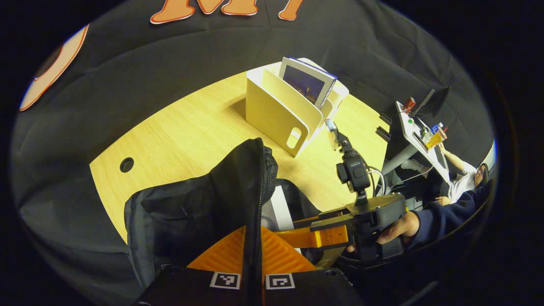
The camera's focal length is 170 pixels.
Please tell me the depth of the surface at column 323, row 255 as seen from the camera. Measure in m. No need to be exact. Just the number. 0.31
Please tell me the depth of the surface at column 325, row 261 as seen from the camera. Measure in m. No need to be exact. Just the number. 0.30
Please tell me the depth of the surface at column 149, row 136 as seen from the camera. Measure in m. No need to be exact. Just the number. 0.41
Please tell me the depth of the surface at column 176, row 251 as seen from the camera. Measure in m. No need to be exact. Just the number. 0.22
Please tell me the depth of the surface at column 334, row 60 as seen from the camera. Measure in m. No need to be exact. Just the number. 0.74
